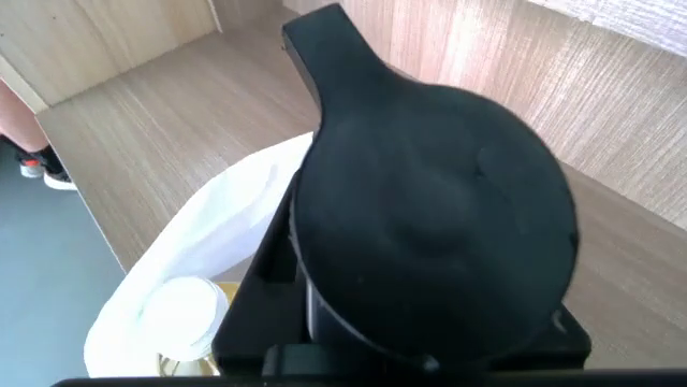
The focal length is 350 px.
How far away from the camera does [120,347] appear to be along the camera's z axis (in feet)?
1.003

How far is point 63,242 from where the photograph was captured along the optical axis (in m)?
1.296

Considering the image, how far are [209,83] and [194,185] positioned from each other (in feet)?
0.733

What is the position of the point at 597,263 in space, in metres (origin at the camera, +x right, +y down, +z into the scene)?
(0.270, 0.078, 0.368)

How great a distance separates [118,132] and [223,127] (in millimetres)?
158

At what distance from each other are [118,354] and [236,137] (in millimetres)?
299

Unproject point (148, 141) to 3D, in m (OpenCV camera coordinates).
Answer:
(-0.280, -0.071, 0.501)

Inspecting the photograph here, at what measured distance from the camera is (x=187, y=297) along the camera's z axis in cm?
18.6

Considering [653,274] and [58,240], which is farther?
[58,240]

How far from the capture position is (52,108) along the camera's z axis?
554 mm

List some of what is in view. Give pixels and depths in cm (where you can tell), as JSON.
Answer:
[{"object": "bag", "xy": [204, 258], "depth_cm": 36.2}, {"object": "round black housing", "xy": [430, 215]}]

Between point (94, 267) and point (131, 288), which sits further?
point (94, 267)

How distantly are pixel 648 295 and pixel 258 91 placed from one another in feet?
1.839

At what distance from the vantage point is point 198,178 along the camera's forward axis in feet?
1.485

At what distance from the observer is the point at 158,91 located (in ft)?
1.880

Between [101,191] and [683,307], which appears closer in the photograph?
[683,307]

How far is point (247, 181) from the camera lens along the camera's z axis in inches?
14.29

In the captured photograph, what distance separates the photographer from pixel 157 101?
0.557 m
